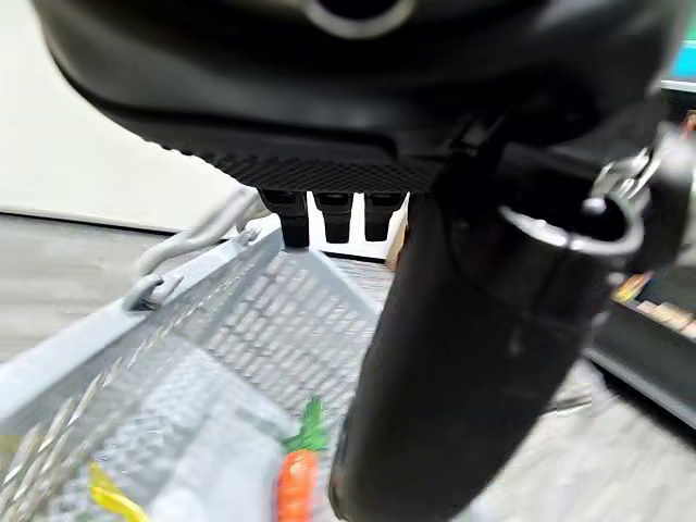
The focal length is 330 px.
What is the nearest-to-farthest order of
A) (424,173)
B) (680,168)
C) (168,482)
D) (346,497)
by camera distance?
(424,173) → (346,497) → (680,168) → (168,482)

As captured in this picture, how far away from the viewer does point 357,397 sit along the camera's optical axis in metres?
0.09

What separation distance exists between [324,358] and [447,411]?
36.2cm

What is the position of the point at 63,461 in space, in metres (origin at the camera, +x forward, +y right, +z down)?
(0.215, -0.198, 0.123)

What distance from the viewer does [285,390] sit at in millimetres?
412

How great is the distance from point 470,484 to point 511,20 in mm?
87

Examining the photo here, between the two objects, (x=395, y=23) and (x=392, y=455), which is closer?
(x=395, y=23)

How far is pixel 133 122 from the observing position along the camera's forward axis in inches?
2.05

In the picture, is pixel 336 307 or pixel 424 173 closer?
pixel 424 173

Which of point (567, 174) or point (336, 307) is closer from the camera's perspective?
point (567, 174)

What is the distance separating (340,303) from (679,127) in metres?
0.32

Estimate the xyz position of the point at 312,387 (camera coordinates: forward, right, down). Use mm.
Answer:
(415, -64, 142)

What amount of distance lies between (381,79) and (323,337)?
38.4cm

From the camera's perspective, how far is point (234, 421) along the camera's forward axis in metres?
0.36

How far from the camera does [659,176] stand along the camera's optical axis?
0.16 metres

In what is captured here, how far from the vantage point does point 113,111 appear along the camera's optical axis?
5.0 cm

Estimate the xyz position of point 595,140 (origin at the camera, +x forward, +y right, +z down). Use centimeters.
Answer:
(4.7, 3.3, -1.9)

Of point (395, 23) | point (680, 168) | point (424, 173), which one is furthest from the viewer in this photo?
point (680, 168)

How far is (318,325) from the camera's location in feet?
1.33

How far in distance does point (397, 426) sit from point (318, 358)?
0.35m

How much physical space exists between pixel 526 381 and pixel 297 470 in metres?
0.34

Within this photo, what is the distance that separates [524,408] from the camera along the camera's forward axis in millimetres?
63

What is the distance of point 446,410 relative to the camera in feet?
0.22
